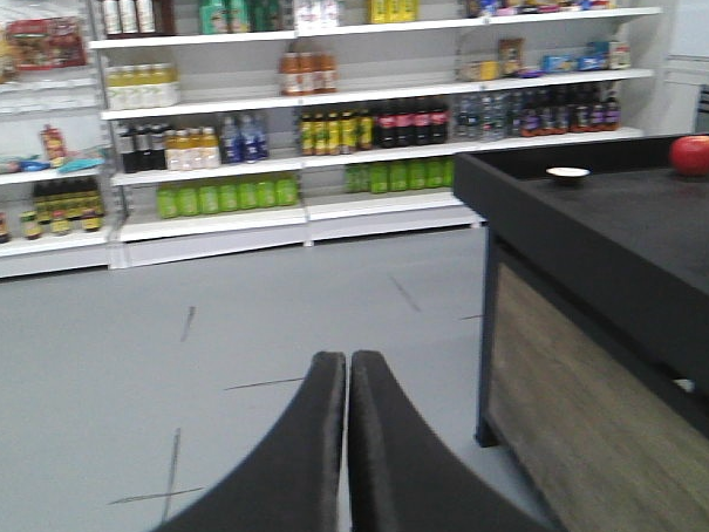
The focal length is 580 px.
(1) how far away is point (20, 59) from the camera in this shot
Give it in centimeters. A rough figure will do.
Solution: 268
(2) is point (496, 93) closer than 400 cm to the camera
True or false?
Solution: true
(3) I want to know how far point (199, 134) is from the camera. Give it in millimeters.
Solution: 2716
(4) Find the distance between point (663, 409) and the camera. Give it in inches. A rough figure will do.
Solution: 31
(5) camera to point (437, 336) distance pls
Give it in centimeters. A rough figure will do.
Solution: 203
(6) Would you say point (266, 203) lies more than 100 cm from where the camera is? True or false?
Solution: true
